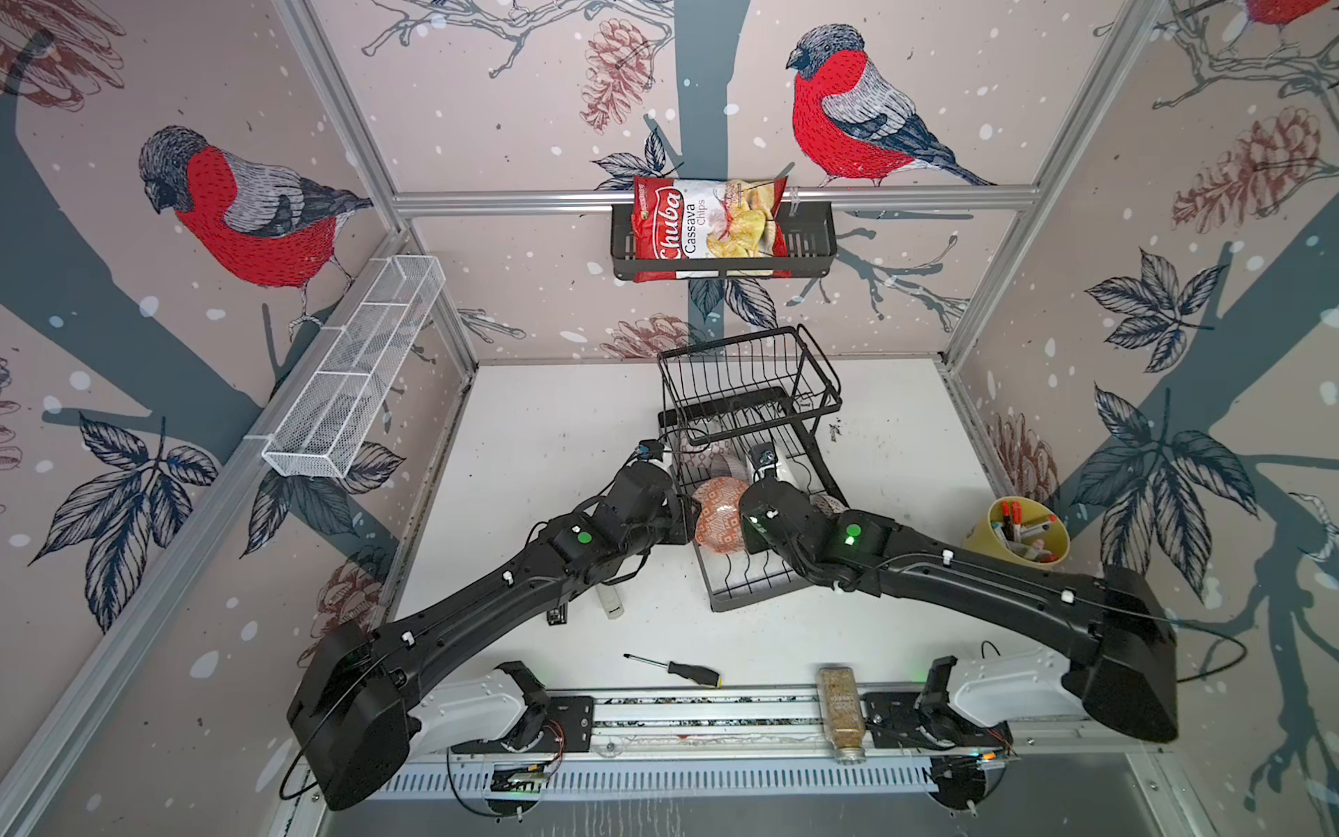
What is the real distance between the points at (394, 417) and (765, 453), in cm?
74.2
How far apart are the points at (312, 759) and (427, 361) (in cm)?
83.9
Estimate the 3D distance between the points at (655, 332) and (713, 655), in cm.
71.5
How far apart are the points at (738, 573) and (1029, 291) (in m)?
0.782
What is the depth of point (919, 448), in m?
1.069
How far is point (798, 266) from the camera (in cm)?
94.0
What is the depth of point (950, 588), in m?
0.482
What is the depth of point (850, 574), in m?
0.531
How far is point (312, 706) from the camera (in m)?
0.420
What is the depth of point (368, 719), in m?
0.384
